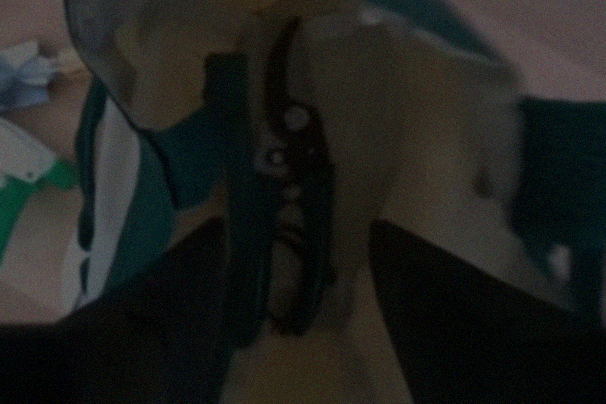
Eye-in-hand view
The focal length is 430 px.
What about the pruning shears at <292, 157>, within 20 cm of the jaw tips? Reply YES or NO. YES
